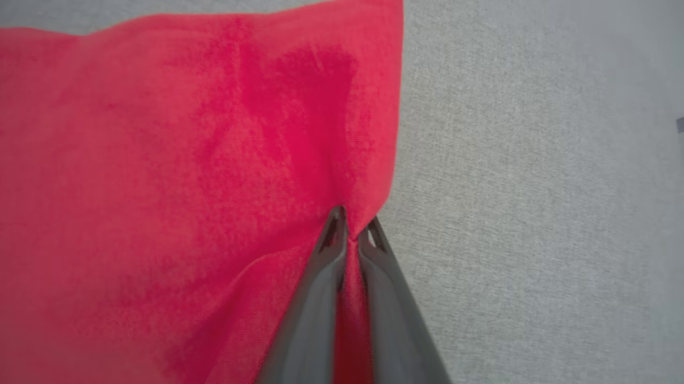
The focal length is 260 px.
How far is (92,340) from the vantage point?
110 mm

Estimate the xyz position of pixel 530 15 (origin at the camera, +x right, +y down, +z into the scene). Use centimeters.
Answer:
(15.9, -14.8, 21.3)

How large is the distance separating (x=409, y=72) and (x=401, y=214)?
9.1cm

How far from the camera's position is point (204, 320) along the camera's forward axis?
12.2 cm

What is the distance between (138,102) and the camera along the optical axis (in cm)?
12.8

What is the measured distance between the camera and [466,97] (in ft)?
0.569

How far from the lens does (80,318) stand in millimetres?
110

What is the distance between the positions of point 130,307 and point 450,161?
7.18 inches

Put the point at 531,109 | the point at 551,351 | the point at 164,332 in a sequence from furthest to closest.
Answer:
the point at 531,109 > the point at 551,351 > the point at 164,332

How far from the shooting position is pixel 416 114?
0.161 meters

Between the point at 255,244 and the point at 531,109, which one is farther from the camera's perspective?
the point at 531,109

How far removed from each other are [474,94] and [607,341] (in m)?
0.191

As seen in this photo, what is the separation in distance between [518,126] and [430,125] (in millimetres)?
70

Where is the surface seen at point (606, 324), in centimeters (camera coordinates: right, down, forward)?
(18.2, 9.1, 17.1)

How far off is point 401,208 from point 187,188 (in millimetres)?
112

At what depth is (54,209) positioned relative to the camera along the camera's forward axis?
114 mm

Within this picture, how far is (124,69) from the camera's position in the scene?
127 mm

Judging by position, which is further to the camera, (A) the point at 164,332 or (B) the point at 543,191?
(B) the point at 543,191

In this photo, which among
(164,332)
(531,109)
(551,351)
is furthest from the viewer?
(531,109)

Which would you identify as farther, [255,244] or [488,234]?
[488,234]

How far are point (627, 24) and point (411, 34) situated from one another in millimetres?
286

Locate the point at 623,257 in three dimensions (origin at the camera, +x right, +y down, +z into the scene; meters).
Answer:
(0.208, 0.049, 0.184)

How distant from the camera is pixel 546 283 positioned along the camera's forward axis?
0.534 ft
